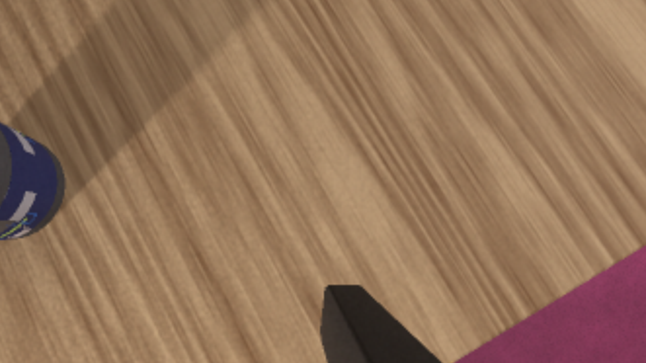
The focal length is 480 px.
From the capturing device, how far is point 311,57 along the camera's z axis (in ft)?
0.912

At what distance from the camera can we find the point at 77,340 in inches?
9.17

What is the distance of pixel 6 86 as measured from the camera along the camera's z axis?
9.15 inches

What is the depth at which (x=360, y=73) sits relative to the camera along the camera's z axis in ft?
0.932

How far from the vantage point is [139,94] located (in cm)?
25.1

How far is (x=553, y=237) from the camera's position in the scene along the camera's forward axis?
30.1 centimetres

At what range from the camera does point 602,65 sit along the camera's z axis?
320 mm

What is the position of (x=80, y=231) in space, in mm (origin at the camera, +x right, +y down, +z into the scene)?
(-129, 27, 237)

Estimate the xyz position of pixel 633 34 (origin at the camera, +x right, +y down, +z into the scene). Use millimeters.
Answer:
(173, -89, 327)

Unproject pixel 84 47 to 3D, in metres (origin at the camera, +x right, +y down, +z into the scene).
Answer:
(-0.136, -0.076, 0.245)

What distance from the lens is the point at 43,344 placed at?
0.228 meters

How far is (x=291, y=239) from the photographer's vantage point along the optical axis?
265 millimetres
